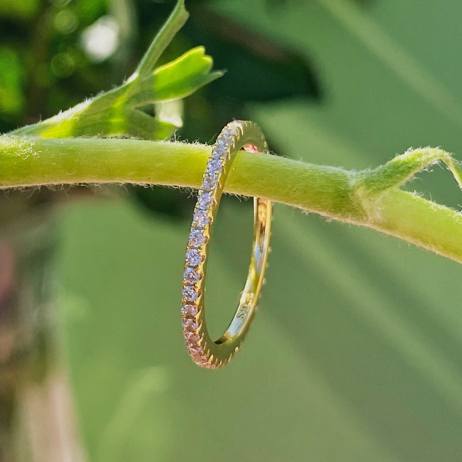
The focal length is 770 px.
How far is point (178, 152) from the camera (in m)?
0.060
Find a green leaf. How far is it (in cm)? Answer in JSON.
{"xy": [178, 78], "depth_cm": 6.8}
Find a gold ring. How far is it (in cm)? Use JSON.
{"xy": [199, 247], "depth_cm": 5.7}
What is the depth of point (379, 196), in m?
0.059
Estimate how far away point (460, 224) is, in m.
0.059
